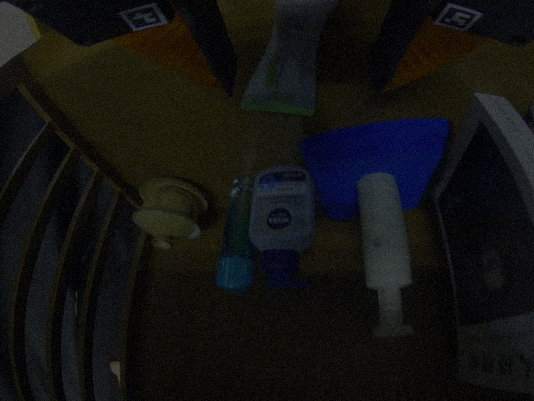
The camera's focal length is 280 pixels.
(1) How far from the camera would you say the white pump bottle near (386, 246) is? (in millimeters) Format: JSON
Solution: {"value_mm": 233}
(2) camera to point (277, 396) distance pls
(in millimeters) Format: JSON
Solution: {"value_mm": 250}
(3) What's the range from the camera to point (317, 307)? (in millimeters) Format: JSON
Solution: {"value_mm": 307}
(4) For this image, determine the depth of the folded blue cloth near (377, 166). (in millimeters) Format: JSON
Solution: {"value_mm": 249}
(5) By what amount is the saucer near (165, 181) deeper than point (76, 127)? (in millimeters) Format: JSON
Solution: {"value_mm": 66}
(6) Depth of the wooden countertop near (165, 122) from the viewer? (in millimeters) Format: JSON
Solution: {"value_mm": 246}
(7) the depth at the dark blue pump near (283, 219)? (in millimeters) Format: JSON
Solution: {"value_mm": 249}
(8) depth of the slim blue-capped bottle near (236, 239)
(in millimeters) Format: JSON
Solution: {"value_mm": 272}
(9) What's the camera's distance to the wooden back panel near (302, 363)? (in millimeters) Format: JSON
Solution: {"value_mm": 271}
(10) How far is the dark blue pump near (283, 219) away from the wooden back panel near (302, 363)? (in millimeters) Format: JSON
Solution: {"value_mm": 196}
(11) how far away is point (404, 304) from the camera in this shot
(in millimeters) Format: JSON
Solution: {"value_mm": 281}
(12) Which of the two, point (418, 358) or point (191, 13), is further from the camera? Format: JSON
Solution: {"value": "point (418, 358)"}
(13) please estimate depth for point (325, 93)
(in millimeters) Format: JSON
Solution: {"value_mm": 206}
